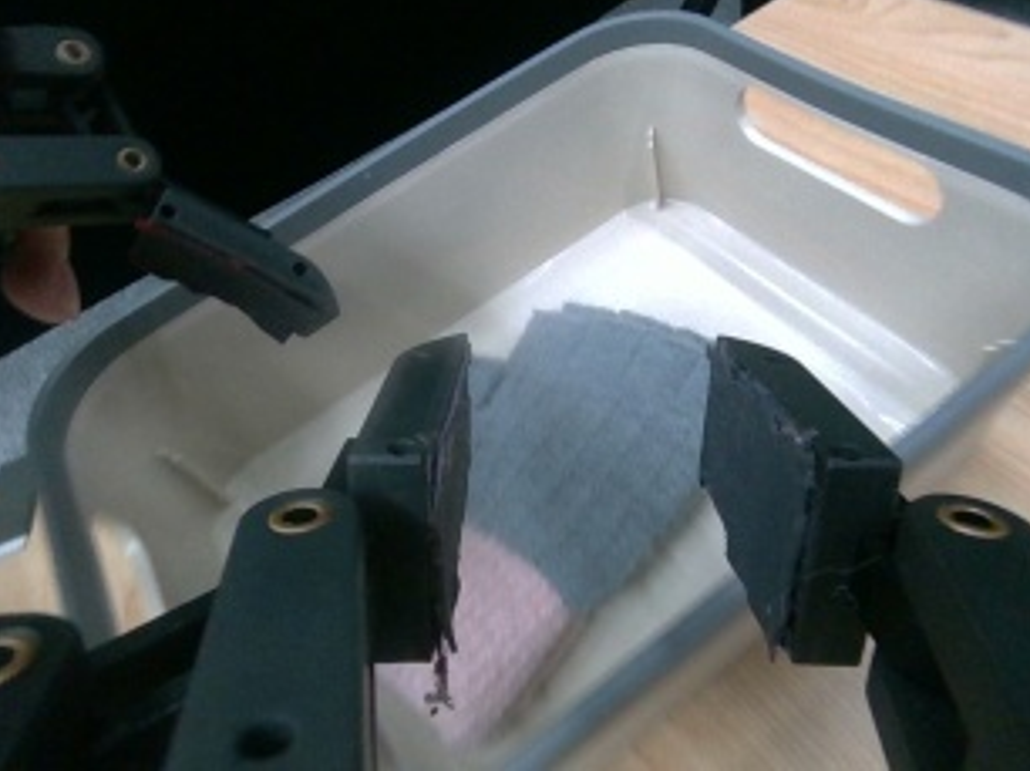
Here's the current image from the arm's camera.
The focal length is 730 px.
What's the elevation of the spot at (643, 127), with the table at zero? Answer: about 1.6 inches
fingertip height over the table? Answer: about 5.5 inches
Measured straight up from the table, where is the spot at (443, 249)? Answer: about 1.5 inches
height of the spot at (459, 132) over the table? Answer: about 3.0 inches
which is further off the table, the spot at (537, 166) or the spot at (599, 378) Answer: the spot at (537, 166)
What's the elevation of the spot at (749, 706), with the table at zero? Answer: about 0.0 inches
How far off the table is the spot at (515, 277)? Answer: about 0.0 inches
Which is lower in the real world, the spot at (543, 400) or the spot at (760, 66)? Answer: the spot at (543, 400)
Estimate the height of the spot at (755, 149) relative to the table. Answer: about 1.9 inches
